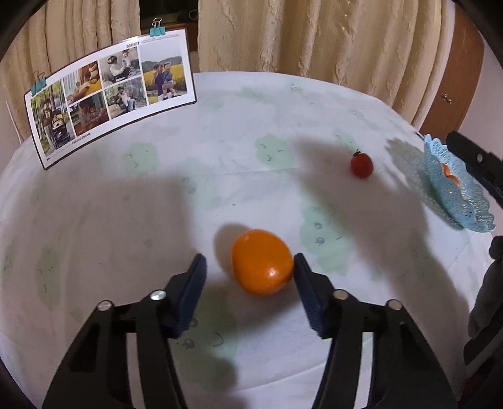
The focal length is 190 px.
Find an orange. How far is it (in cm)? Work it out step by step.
Pixel: (261, 261)
Edges: (230, 262), (293, 262)
Apparent span = 293 − 230 = 63 px
Real span ≈ 3.6 cm
Distance = focal length × real span / apparent span = 190 × 3.6 / 63 = 10.9 cm
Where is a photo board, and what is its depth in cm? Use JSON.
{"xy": [110, 100], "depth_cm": 19.9}
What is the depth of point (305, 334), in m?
0.10
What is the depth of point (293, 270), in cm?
10.7
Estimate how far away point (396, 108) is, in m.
0.67
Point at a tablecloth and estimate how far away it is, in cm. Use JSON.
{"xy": [219, 132], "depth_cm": 22.4}
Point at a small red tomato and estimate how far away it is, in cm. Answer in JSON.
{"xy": [361, 166], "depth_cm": 18.5}
